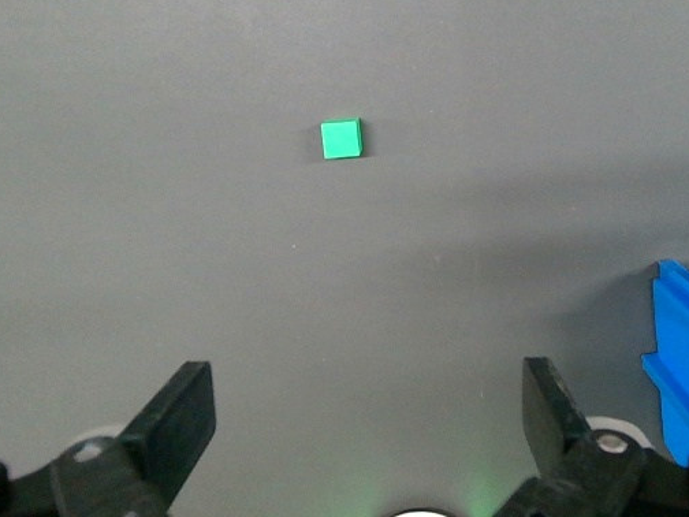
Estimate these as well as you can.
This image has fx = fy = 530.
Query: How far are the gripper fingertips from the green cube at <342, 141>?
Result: 38.3 centimeters
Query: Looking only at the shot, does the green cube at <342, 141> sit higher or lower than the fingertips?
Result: higher
